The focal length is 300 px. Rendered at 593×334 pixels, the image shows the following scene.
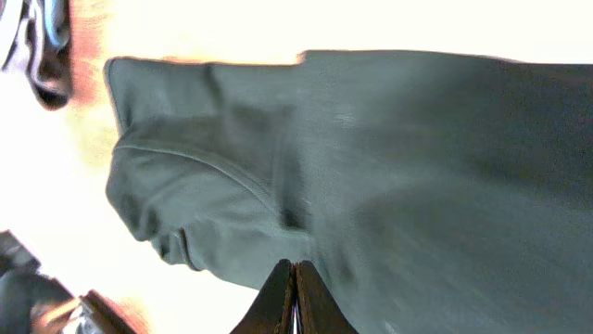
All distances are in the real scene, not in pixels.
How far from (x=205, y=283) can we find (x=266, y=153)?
0.576 feet

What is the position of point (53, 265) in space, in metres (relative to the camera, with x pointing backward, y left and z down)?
(-0.566, 0.458, 0.190)

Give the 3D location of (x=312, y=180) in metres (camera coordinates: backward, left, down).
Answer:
(-0.190, -0.012, 0.009)

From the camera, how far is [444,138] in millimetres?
149

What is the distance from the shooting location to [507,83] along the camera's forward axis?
5.24 inches

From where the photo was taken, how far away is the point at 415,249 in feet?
0.534

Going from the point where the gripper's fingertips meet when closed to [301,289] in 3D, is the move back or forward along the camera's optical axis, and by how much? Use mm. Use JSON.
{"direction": "back", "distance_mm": 23}

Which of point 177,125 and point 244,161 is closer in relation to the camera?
point 244,161

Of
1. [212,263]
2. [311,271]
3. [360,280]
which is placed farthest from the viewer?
[212,263]

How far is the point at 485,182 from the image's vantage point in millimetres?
142

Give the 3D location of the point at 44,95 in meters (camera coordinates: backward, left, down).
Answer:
(-0.344, 0.289, -0.082)

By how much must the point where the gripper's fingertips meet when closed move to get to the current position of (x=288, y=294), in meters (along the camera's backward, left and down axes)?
(0.024, 0.001, -0.004)

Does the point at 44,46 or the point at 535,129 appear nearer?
the point at 535,129

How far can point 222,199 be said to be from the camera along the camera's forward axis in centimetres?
19.7

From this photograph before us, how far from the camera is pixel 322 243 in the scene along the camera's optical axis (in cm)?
19.3

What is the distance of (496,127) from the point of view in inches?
5.43

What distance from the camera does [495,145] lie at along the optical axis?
0.139m

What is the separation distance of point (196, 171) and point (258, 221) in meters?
0.052

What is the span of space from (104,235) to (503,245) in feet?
1.472

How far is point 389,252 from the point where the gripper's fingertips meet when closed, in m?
0.095

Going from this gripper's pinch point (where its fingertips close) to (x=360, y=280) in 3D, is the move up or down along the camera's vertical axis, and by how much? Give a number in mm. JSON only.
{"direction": "down", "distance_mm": 35}

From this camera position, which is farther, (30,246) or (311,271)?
(30,246)

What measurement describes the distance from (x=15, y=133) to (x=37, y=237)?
0.205 m

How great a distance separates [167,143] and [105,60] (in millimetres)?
179

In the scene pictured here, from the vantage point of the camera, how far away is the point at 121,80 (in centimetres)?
22.4

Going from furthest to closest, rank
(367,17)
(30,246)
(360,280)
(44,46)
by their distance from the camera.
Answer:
1. (30,246)
2. (44,46)
3. (360,280)
4. (367,17)

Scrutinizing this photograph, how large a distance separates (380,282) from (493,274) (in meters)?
0.058
